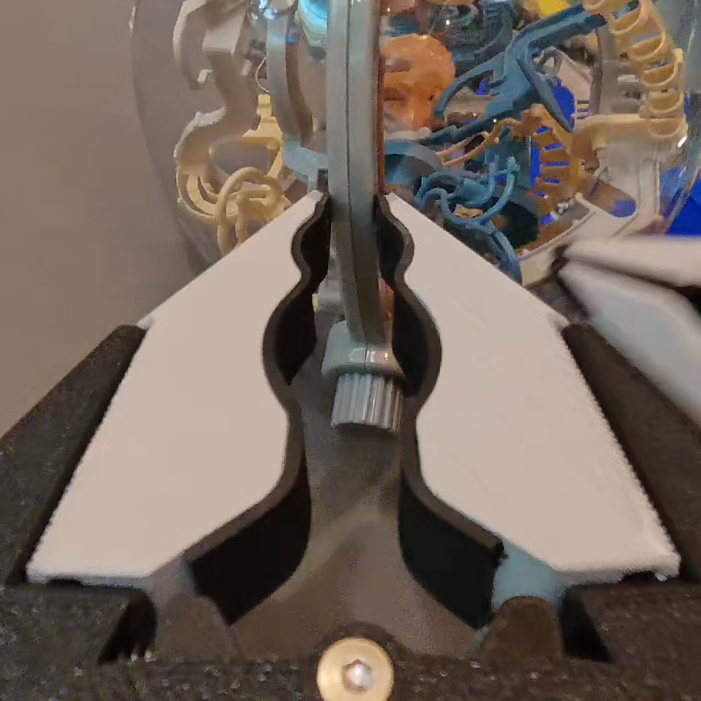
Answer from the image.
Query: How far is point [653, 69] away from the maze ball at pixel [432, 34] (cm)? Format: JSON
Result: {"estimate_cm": 5.7}
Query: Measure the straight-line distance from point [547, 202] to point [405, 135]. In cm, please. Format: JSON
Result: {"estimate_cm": 4.1}
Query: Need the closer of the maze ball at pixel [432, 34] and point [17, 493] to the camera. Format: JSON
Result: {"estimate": "point [17, 493]"}
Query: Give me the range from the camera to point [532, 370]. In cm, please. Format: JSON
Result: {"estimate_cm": 8.8}
